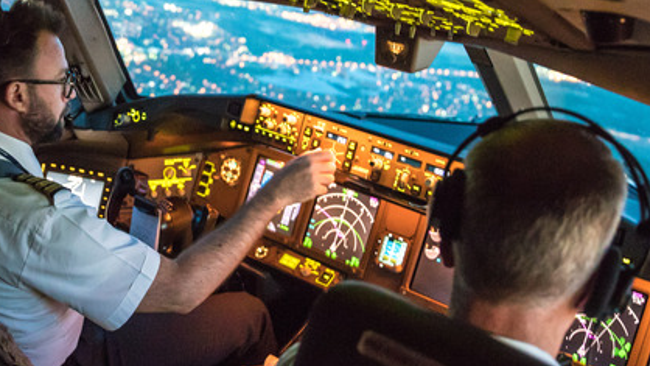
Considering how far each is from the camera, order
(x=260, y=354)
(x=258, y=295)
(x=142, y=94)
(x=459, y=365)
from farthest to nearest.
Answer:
(x=142, y=94) > (x=258, y=295) > (x=260, y=354) > (x=459, y=365)

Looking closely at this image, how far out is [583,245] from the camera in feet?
3.04

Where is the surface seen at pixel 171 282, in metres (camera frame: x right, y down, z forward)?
(-0.38, 0.24, 1.67)

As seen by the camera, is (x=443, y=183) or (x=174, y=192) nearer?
(x=443, y=183)

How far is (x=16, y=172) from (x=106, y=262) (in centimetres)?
33

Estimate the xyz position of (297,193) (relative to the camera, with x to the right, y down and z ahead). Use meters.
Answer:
(-0.07, 0.03, 1.82)

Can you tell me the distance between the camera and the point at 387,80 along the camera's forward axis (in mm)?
2726

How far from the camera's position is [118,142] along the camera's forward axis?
9.77 feet

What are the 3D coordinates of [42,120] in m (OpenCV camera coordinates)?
(-0.76, -0.17, 1.78)

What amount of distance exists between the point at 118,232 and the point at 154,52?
197cm

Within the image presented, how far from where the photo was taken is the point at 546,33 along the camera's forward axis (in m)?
1.61

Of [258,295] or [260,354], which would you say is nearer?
[260,354]

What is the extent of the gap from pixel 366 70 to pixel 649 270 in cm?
122

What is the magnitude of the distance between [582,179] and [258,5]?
75.6 inches

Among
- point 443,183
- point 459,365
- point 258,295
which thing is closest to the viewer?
point 459,365

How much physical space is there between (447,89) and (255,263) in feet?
3.36

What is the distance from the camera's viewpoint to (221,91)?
9.55 ft

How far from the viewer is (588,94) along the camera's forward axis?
2.21 metres

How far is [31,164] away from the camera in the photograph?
5.98 feet

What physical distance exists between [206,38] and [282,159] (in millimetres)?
763

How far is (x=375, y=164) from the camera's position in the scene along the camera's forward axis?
257 centimetres

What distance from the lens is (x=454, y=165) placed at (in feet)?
7.94

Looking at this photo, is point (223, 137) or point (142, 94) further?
point (142, 94)
